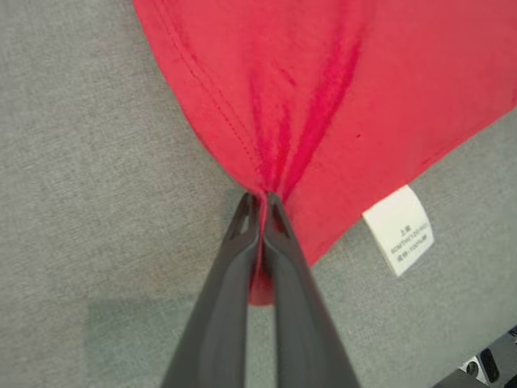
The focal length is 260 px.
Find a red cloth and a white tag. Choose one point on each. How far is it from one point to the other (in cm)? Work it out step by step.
Red cloth: at (376, 97), depth ≈ 15.0 cm
White tag: at (395, 217), depth ≈ 11.4 cm
Offset in the image plane ≈ 6.5 cm
Depth offset = 15.0 - 11.4 = 3.6 cm
Total distance = √(offset in the image plane² + depth offset²) = √(6.5² + 3.6²) = 7.4 cm
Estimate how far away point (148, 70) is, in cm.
15.1
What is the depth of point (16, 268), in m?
0.133
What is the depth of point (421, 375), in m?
0.175
